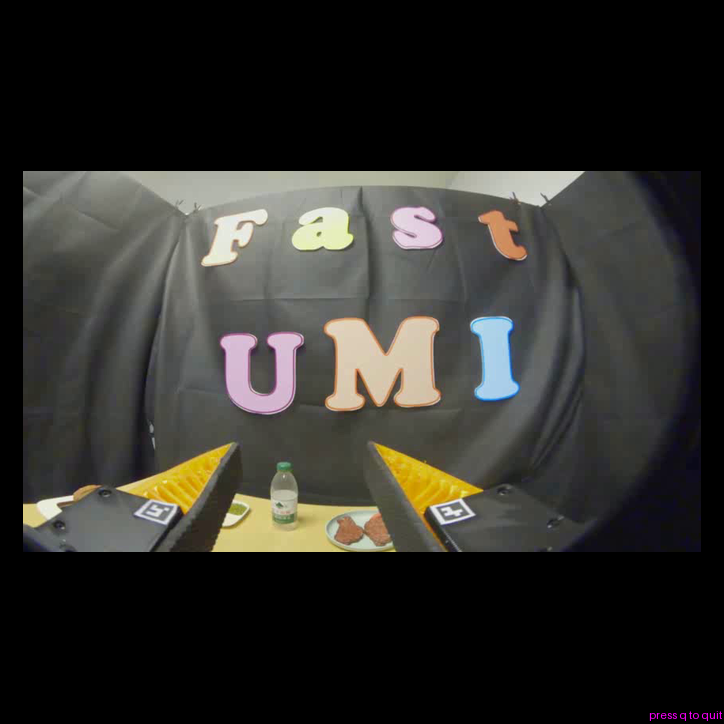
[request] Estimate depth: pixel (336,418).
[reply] About 0.772 metres.
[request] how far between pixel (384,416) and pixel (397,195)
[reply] Roughly 0.944 metres.
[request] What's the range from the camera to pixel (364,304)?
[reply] I'd estimate 0.798 metres.
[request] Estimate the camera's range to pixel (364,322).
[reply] 0.794 metres or so.
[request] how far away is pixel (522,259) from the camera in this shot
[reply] 0.788 metres.
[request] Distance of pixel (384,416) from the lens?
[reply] I'd say 0.771 metres.
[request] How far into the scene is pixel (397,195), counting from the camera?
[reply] Its depth is about 0.830 metres.
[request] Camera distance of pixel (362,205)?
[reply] Looks like 0.834 metres.
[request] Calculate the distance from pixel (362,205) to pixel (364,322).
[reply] Around 0.551 metres.
